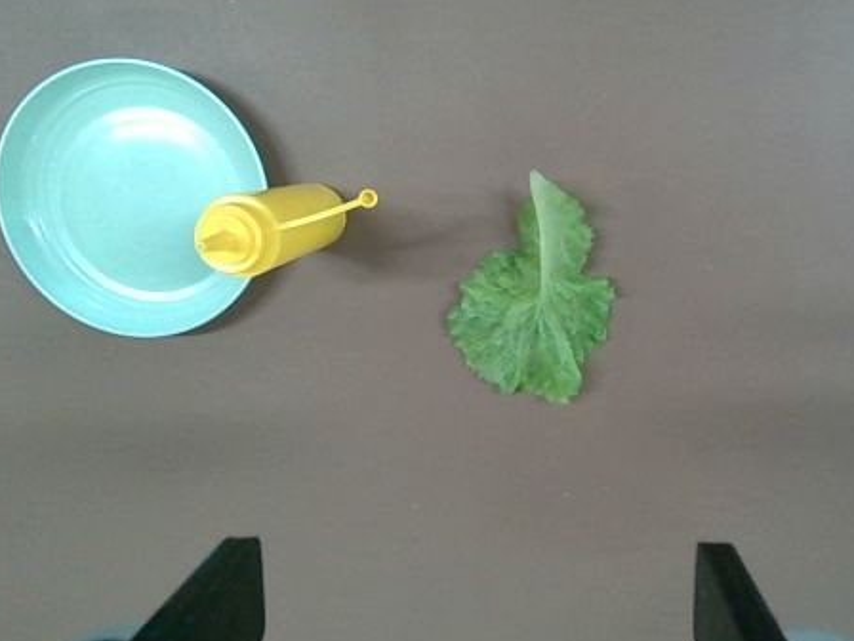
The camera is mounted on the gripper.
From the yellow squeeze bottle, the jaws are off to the right as seen in the photo.
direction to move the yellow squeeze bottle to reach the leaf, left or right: right
